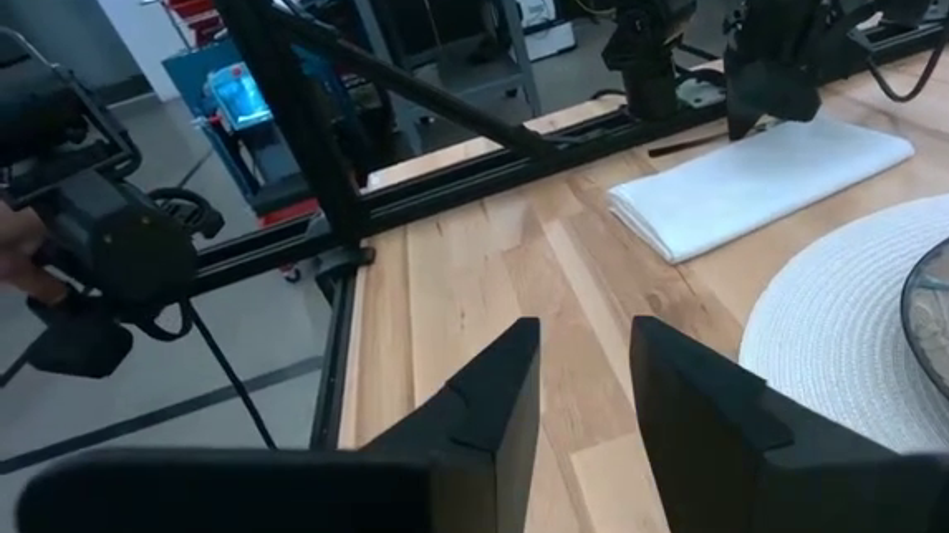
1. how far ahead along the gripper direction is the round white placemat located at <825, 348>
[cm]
About 17.6 centimetres.
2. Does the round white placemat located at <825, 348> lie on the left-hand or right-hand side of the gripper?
Right.
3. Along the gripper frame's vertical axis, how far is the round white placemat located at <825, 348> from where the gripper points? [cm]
10.9 centimetres down.
